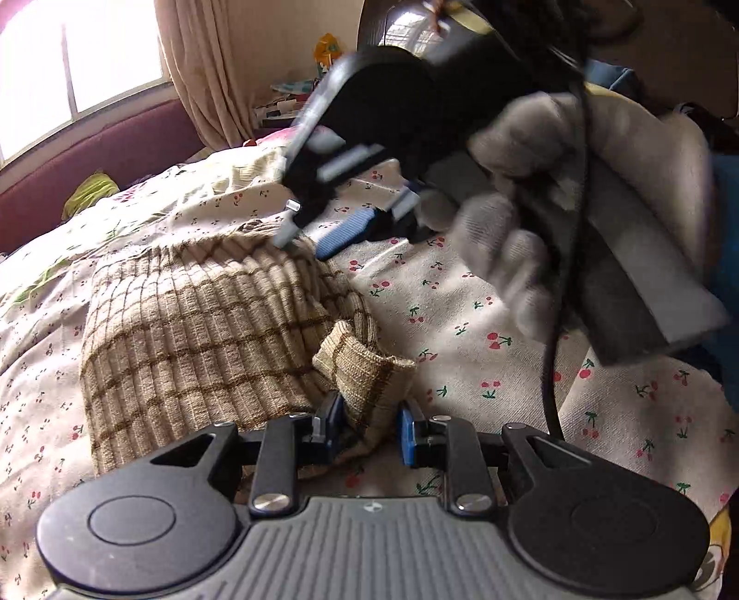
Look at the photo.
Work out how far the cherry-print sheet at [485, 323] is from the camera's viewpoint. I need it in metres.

0.208 metres.

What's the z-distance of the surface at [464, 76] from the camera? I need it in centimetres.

11.1 centimetres.

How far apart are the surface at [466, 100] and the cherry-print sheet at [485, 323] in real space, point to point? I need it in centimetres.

13.3 centimetres.

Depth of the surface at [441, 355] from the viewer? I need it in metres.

0.202 metres.

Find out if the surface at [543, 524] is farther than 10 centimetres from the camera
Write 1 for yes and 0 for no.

0

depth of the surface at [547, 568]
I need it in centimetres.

3.9 centimetres.

